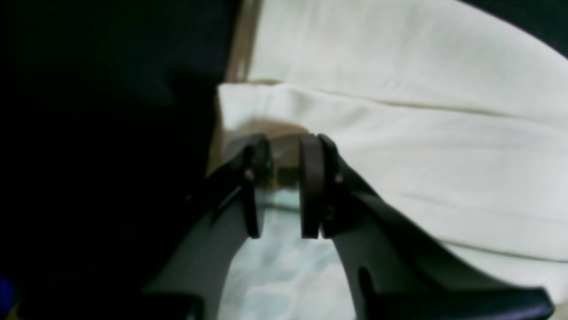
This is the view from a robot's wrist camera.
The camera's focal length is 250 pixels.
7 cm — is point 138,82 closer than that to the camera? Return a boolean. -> false
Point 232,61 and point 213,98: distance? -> 2.0 cm
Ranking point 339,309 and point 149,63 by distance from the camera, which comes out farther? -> point 339,309
